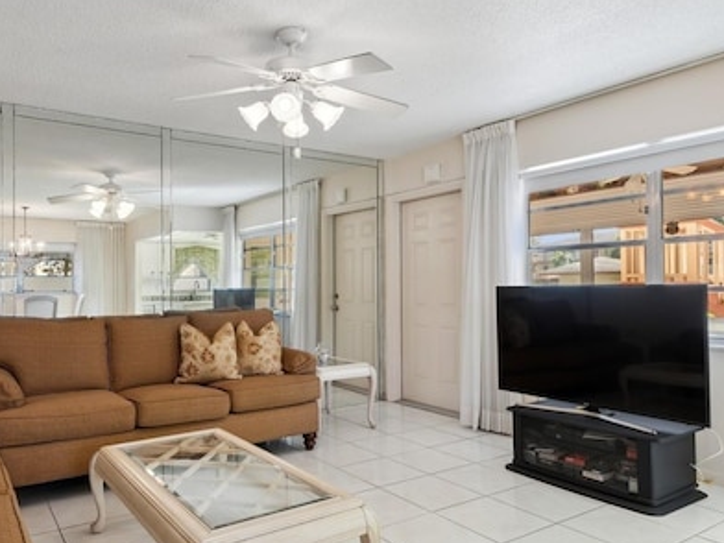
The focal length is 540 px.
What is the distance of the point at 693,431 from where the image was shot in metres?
3.14

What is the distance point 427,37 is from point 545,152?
1.71 metres

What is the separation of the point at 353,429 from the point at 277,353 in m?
1.01

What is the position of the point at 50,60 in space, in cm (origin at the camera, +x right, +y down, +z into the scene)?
(-180, -122, 292)

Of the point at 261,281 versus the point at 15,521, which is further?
the point at 261,281

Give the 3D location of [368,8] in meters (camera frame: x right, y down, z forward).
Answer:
(0.01, -1.23, 2.58)

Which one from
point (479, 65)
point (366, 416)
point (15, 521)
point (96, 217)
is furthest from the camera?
point (366, 416)

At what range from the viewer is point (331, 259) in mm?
5821

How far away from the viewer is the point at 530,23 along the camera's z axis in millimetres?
2849

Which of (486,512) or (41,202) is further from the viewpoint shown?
(41,202)

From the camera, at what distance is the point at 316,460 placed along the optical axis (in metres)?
3.62

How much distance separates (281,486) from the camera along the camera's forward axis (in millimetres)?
2026

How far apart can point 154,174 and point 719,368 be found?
13.5ft

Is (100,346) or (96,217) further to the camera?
(96,217)

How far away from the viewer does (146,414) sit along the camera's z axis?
303cm

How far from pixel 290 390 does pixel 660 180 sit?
2.80m

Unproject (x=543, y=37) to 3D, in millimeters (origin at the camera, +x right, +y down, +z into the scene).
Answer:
(931, -1226, 3025)

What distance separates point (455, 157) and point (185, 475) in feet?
12.2

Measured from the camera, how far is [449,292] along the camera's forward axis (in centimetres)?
514

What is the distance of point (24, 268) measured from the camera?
12.3ft

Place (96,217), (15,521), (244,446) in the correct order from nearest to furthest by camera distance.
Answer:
(15,521), (244,446), (96,217)

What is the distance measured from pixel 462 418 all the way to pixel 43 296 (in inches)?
138

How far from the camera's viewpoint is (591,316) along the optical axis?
3.43 metres
